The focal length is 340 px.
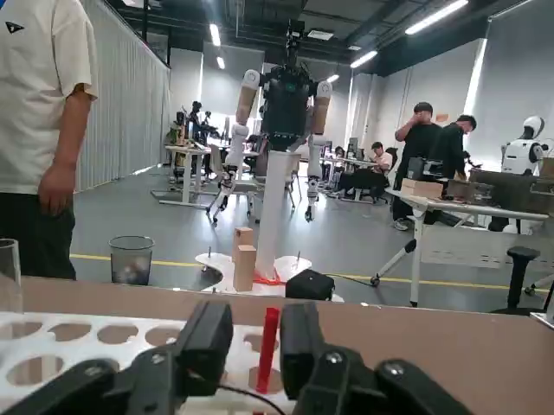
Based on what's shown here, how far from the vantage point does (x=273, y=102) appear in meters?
1.836

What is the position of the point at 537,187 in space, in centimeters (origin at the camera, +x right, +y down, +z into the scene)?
(161.5, -14.9, 207.5)

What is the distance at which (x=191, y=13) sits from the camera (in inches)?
263.04

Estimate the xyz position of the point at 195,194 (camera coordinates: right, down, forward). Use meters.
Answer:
(-1.299, -0.247, 5.151)

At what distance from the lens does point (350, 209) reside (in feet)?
18.588

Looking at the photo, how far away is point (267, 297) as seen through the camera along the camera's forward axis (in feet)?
1.574

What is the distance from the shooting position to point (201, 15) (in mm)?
6696

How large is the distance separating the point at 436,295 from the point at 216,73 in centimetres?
617.8

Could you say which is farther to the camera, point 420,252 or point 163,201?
point 163,201

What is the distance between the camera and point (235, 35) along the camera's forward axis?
268.73 inches

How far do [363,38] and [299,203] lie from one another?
3.798 metres

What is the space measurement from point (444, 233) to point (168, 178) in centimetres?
552.1

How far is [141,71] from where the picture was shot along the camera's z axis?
6.227 m

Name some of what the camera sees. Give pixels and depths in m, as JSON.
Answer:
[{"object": "thin red tube", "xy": [267, 345], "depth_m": 0.159}]

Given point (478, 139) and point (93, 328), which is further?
point (478, 139)

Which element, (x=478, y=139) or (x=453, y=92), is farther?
(x=453, y=92)

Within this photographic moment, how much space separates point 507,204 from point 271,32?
6195mm

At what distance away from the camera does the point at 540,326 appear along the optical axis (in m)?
0.507
